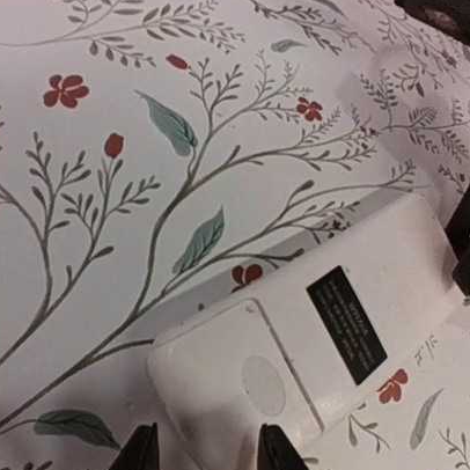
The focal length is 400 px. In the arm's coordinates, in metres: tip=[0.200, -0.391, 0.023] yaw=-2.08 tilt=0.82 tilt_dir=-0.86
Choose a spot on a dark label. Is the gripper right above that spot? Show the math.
Dark label: pixel (333, 298)
Where the gripper would land: (205, 442)
Error right in the image ≈ 0.042 m
Error up in the image ≈ 0.041 m
Image right, in the arm's axes = (cos(yaw), sin(yaw)) = (cos(-2.08), sin(-2.08)) = (-0.487, -0.873)
Image up, in the arm's axes = (-sin(yaw), cos(yaw)) = (0.873, -0.487)
Move = error right · image right + error up · image up = 0.042 · (-0.487, -0.873) + 0.041 · (0.873, -0.487) = (0.015, -0.057) m
New position = tip + move = (0.200, -0.391) + (0.015, -0.057) = (0.215, -0.448) m
Length of the move = √(0.015² + (-0.057)²) = 0.059 m
Lined up (within 0.02 m)? 0.059 ≥ 0.02, so no
